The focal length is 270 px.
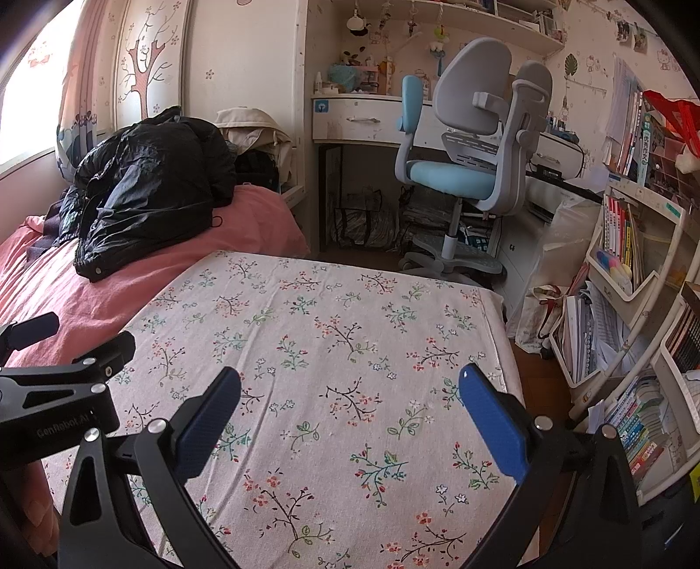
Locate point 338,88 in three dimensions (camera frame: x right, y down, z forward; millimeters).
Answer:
(-47, -875, 903)

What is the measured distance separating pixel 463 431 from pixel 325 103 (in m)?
1.138

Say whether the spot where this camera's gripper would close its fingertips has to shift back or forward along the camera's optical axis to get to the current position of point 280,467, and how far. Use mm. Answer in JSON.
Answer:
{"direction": "forward", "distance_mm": 47}

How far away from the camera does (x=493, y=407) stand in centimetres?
7.4

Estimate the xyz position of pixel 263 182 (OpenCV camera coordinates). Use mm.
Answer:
(-308, -397, 870)

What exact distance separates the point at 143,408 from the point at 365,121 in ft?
3.607

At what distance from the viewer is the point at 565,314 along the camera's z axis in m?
0.635

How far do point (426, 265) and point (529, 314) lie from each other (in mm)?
471

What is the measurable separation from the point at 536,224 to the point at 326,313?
844 millimetres

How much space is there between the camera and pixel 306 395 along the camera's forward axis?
238 millimetres

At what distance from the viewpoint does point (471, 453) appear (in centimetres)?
18.2

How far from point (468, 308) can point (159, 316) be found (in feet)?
1.413

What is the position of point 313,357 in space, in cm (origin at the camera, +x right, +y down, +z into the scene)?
(-3.8, 6.7, 27.8)

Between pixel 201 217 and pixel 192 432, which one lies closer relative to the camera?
pixel 192 432

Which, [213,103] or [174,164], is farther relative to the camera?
[213,103]

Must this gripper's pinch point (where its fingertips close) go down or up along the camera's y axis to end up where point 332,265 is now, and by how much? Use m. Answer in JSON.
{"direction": "up", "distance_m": 0.082}

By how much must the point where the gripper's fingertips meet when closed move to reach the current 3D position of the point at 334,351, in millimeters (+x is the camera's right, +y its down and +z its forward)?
(-18, 25, 157)

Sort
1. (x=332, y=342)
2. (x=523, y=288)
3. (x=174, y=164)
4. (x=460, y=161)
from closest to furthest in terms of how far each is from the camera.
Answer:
1. (x=332, y=342)
2. (x=174, y=164)
3. (x=460, y=161)
4. (x=523, y=288)

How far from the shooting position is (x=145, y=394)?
0.686 feet

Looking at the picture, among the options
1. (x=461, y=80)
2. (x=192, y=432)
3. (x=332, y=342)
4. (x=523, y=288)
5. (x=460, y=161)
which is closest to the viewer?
(x=192, y=432)

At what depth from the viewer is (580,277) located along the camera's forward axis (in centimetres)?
60.9

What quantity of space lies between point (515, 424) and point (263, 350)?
26.3cm

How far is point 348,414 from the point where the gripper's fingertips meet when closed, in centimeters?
11.7

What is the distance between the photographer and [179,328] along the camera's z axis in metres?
0.296

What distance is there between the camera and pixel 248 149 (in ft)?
2.819

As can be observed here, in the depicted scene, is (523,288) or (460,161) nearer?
(460,161)

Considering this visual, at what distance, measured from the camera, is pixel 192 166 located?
48.0cm
